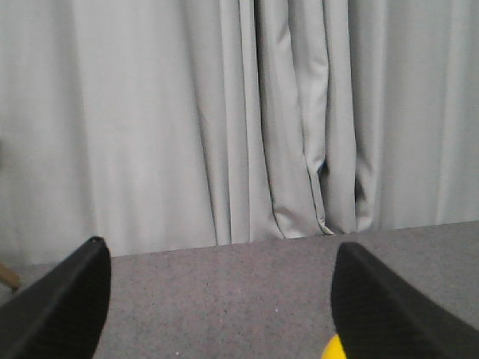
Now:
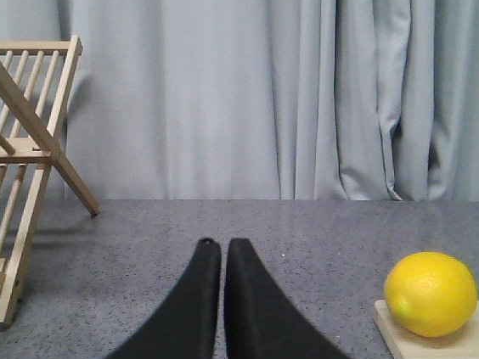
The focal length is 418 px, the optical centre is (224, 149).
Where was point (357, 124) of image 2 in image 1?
[286, 166]
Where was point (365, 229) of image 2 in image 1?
[301, 275]
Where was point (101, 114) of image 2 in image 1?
[16, 177]
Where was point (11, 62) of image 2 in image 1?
out of view
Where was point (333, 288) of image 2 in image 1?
[272, 357]
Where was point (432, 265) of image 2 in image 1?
hidden
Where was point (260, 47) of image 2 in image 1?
[185, 96]
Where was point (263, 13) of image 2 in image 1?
[185, 62]
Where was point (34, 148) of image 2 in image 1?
out of view
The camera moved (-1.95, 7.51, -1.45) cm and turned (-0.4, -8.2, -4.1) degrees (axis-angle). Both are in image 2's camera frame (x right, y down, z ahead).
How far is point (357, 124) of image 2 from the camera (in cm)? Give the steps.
Same point in image 1: (286, 166)
Lens distortion: small
Without the rotation = (286, 166) rotated by (0.4, 8.2, 4.1) degrees = (347, 170)
Disparity in y = 170 - 124 = 46 px
Pixels from centre = 170 - 149 = 21 px
Depth = (focal length · move down - pixels from centre · move ahead) / disparity = (418 · 7.51 - 21 · (-1.45)) / 46 = (3139.18 - (-30.45)) / 46 = 3169.63 / 46 = 68.9 cm
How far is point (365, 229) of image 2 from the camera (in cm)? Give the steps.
Same point in image 1: (301, 275)
Lens distortion: small
Without the rotation = (301, 275) rotated by (0.4, 8.2, 4.1) degrees = (355, 284)
Disparity in y = 284 - 229 = 55 px
Pixels from centre = 284 - 149 = 135 px
Depth = (focal length · move down - pixels from centre · move ahead) / disparity = (418 · 7.51 - 135 · (-1.45)) / 55 = (3139.18 - (-195.75)) / 55 = 3334.93 / 55 = 60.6 cm
